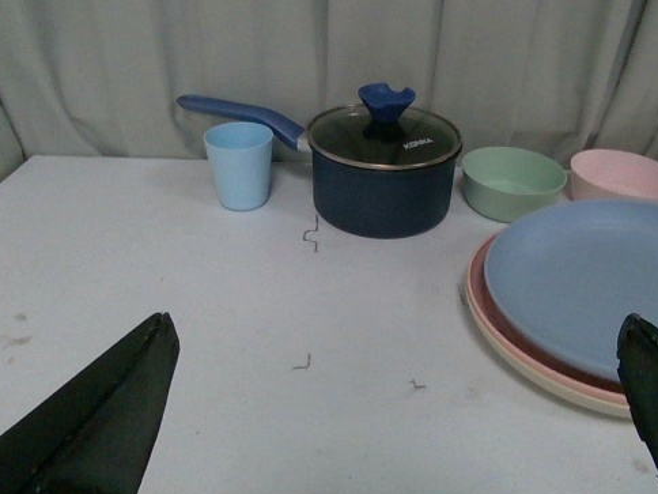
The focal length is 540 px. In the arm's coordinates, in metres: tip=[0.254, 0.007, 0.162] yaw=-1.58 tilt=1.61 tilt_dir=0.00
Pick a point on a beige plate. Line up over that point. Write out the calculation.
Beige plate: at (541, 379)
Spot straight below the gripper: below the picture
Offset right in the picture ~ 0.146 m
Offset up in the picture ~ 0.205 m
Picture right, in the arm's axes = (cos(yaw), sin(yaw)) = (cos(-1.58), sin(-1.58)) = (-0.009, -1.000)
Picture up, in the arm's axes = (-sin(yaw), cos(yaw)) = (1.000, -0.009)
Move = offset right * picture right + offset up * picture up = 0.146 * (-0.009, -1.000) + 0.205 * (1.000, -0.009) = (0.204, -0.148) m
Target = tip + move = (0.254, 0.007) + (0.204, -0.148) = (0.458, -0.141) m
Distance to move = sqrt(0.204**2 + (-0.148)**2) = 0.252 m
Already lined up (within 0.02 m)? 0.252 >= 0.02, so no
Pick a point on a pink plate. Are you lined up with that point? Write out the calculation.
Pink plate: at (490, 308)
Spot straight below the gripper: below the picture
Offset right in the picture ~ 0.128 m
Offset up in the picture ~ 0.284 m
Picture right, in the arm's axes = (cos(yaw), sin(yaw)) = (cos(-1.58), sin(-1.58)) = (-0.009, -1.000)
Picture up, in the arm's axes = (-sin(yaw), cos(yaw)) = (1.000, -0.009)
Move = offset right * picture right + offset up * picture up = 0.128 * (-0.009, -1.000) + 0.284 * (1.000, -0.009) = (0.283, -0.131) m
Target = tip + move = (0.254, 0.007) + (0.283, -0.131) = (0.537, -0.124) m
Distance to move = sqrt(0.283**2 + (-0.131)**2) = 0.312 m
Lined up (within 0.02 m)? 0.312 >= 0.02, so no
